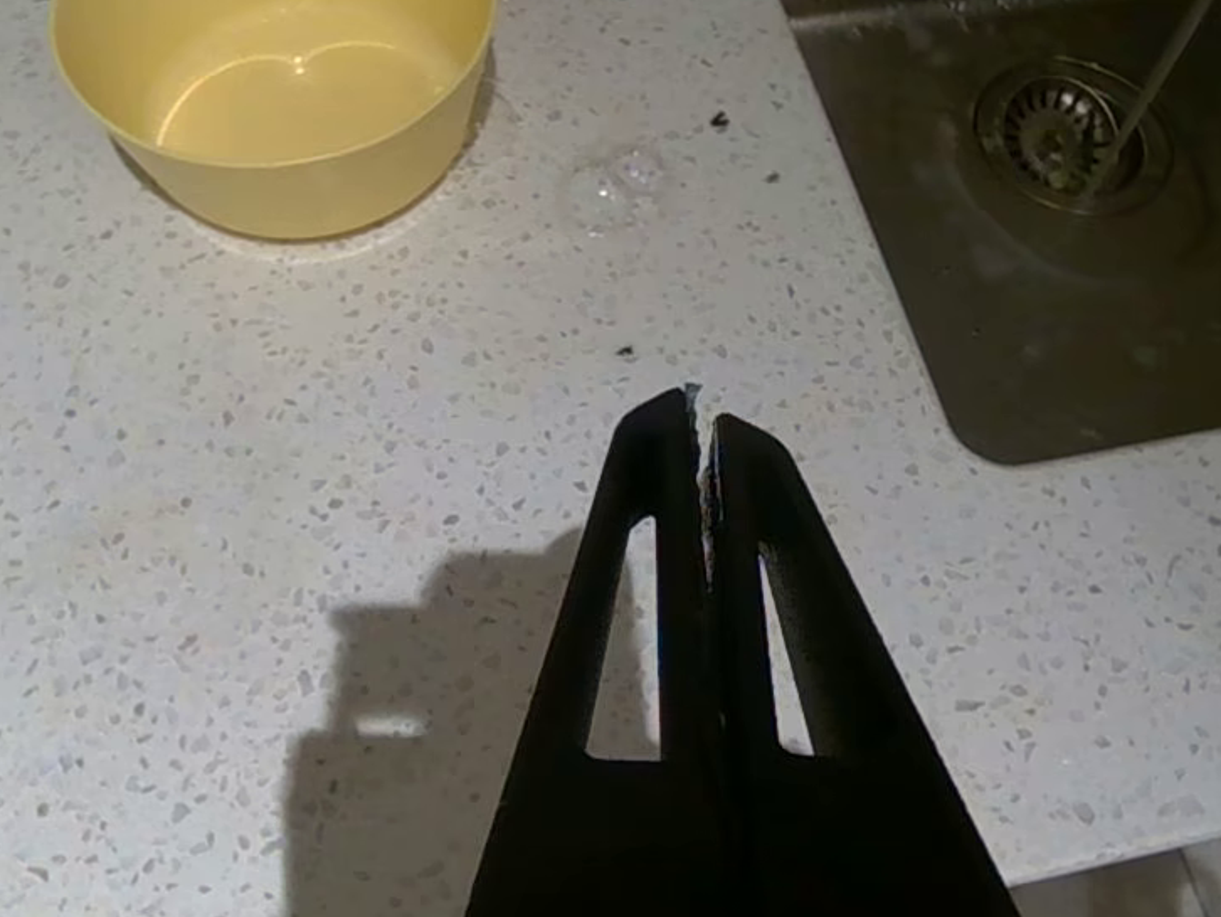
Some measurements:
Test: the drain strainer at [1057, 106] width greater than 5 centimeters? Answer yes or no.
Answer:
Yes
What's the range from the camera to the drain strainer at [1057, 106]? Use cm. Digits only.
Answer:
65.5
